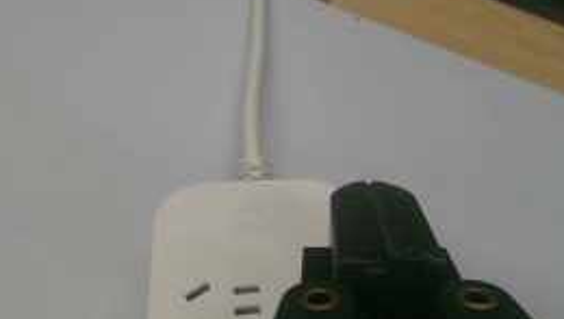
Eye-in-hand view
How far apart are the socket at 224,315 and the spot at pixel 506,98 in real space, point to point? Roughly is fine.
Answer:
196 millimetres
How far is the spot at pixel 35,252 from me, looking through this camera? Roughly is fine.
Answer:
179 millimetres
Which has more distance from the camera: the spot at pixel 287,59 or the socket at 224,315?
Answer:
the spot at pixel 287,59
